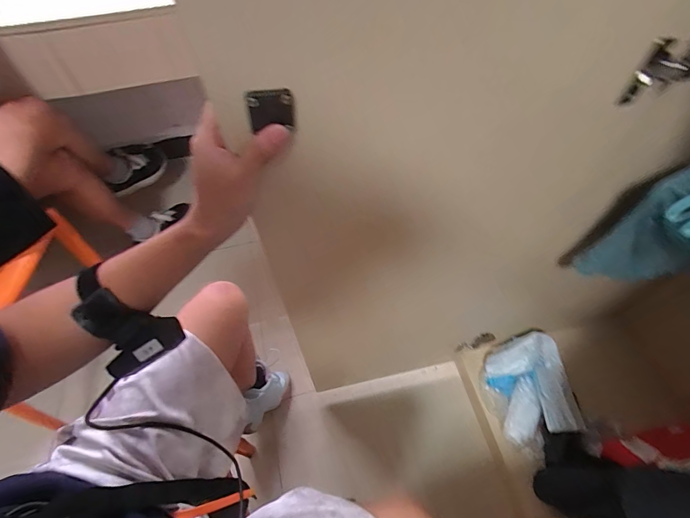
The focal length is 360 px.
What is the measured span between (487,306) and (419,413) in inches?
14.83

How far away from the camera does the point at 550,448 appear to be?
899 millimetres

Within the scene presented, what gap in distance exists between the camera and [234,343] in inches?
23.09

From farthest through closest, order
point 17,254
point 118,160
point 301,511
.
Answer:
point 118,160
point 17,254
point 301,511

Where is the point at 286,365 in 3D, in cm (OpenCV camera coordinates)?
(-17.9, 32.3, 109.4)

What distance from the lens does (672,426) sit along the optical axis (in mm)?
843

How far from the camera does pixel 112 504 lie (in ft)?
1.30

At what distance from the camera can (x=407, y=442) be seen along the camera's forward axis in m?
1.00

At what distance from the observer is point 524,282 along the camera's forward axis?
819 mm

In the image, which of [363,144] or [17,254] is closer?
[363,144]

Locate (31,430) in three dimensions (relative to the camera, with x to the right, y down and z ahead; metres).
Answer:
(-0.715, 0.391, 0.821)

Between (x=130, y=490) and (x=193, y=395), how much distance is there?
0.440ft

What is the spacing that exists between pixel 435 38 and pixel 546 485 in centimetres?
84.9

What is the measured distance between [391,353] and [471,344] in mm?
208

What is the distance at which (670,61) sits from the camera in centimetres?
34.1

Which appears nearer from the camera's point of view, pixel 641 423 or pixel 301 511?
pixel 301 511

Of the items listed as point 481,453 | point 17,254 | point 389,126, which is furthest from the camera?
point 481,453

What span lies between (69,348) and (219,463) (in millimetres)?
332

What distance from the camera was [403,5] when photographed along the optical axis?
0.29m

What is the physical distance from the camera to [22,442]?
80.9 cm

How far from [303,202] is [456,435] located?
80.7 centimetres

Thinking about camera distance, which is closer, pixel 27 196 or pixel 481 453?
pixel 27 196

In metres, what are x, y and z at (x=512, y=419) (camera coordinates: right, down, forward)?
(0.409, 0.390, 0.877)
